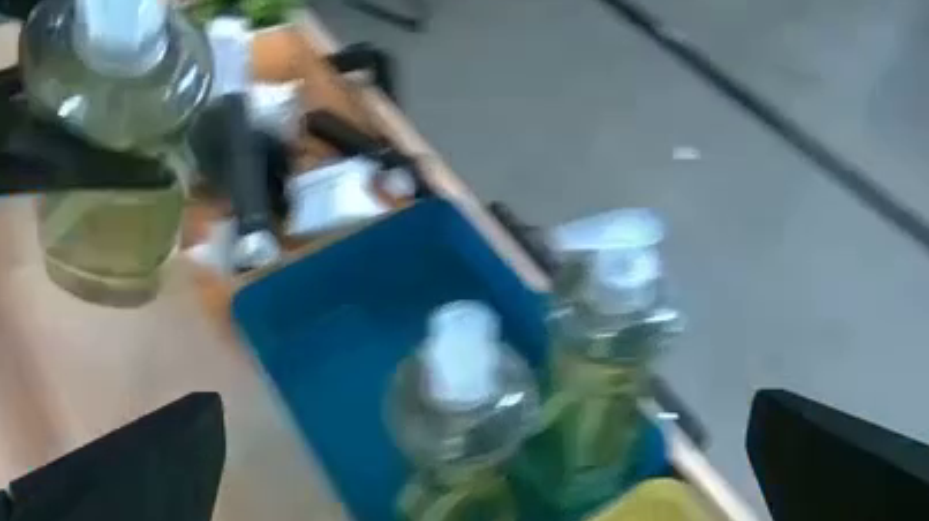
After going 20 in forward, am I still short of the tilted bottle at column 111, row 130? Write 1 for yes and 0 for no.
0
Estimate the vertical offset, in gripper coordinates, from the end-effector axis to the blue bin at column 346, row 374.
Down by 19.5 cm
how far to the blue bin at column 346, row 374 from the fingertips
44.8 cm
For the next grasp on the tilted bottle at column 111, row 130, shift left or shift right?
Left
